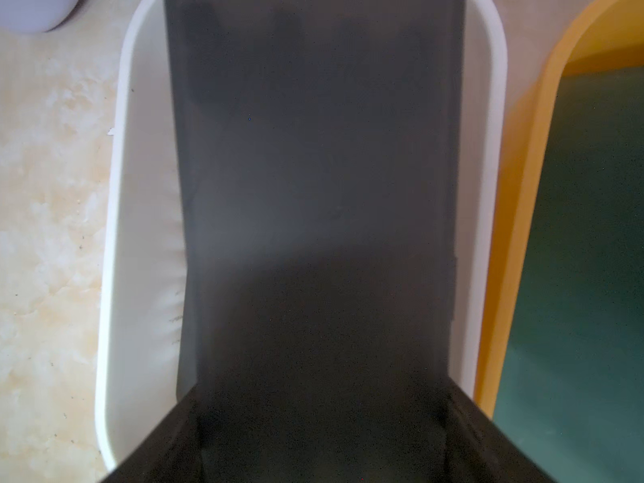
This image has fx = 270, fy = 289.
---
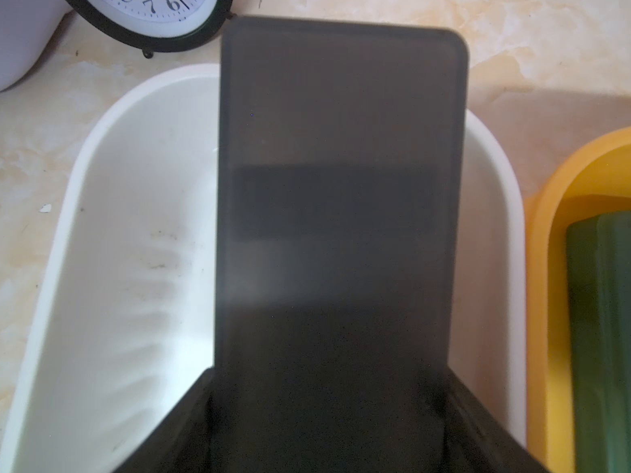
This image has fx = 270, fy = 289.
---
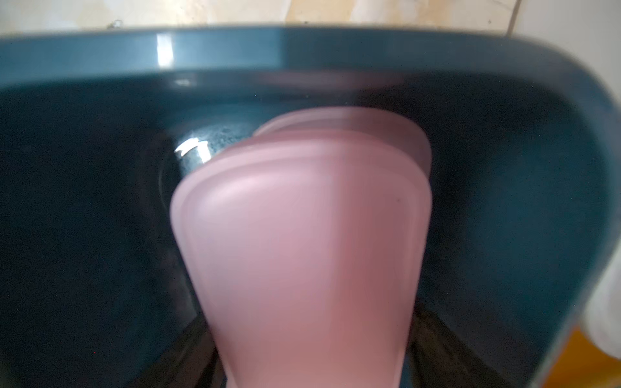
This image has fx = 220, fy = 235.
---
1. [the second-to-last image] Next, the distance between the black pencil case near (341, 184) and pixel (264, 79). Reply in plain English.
About 35 millimeters, straight-line.
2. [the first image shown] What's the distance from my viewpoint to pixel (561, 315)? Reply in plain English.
The camera is 126 millimeters from pixel (561, 315).
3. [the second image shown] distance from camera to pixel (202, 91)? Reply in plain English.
Roughly 119 millimeters.
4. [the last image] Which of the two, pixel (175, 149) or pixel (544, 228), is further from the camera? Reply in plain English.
I think pixel (175, 149).
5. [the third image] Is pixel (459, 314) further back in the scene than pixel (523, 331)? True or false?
True
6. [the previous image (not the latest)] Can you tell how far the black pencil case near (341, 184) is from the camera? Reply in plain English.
76 millimeters or so.
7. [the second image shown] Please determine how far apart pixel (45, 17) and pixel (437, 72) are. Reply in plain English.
I get 242 millimeters.
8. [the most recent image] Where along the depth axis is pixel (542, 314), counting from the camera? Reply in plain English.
It's roughly 69 millimeters from the lens.
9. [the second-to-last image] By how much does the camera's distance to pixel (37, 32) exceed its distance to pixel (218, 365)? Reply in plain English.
About 99 millimeters further away.
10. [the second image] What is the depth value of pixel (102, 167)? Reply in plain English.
That's 110 millimeters.
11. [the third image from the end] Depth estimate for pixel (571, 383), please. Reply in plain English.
It's about 123 millimeters away.
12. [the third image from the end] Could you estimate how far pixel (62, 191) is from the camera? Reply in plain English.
It's about 203 millimeters away.
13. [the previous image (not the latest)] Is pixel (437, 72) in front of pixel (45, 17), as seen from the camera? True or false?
True
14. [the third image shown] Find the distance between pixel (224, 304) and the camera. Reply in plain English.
67 millimeters, roughly.
